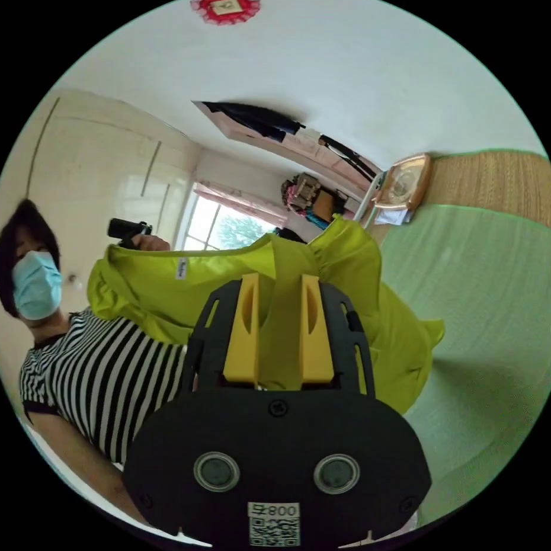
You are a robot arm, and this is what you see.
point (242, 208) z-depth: 336.4 centimetres.
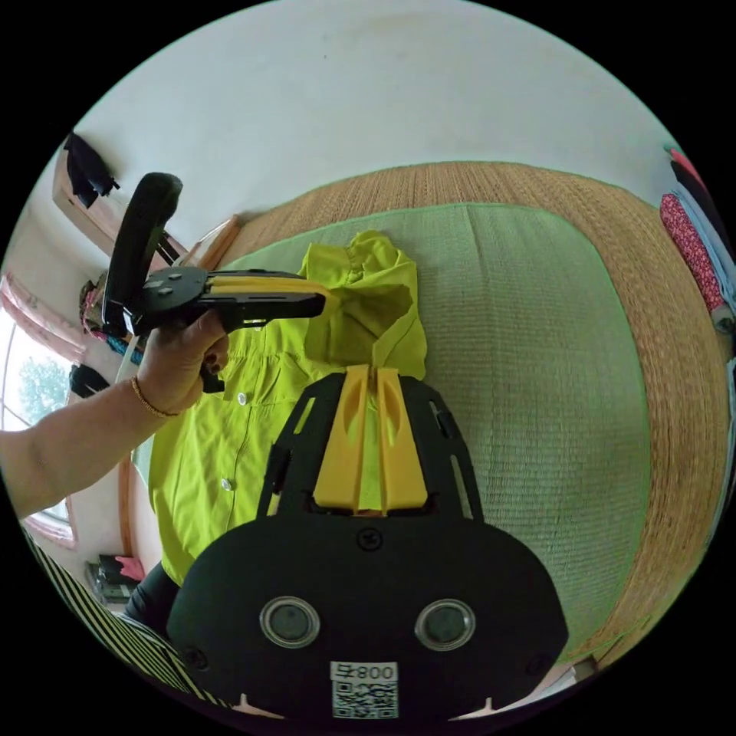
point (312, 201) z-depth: 51.8 centimetres.
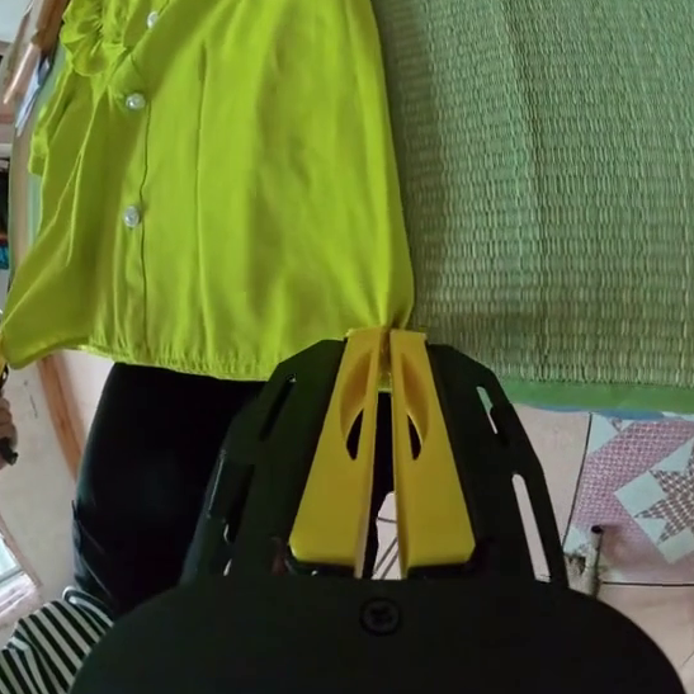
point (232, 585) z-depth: 4.9 centimetres.
